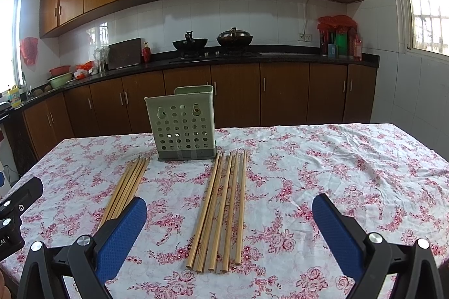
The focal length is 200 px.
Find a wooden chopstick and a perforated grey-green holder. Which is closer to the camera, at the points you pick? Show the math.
Wooden chopstick: at (190, 263), depth ≈ 19.6 cm
Perforated grey-green holder: at (182, 117), depth ≈ 36.9 cm
Compare the depths: 19.6 < 36.9
Closer: wooden chopstick
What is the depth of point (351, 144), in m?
0.443
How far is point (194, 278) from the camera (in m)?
0.181
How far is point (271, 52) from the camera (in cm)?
186.8
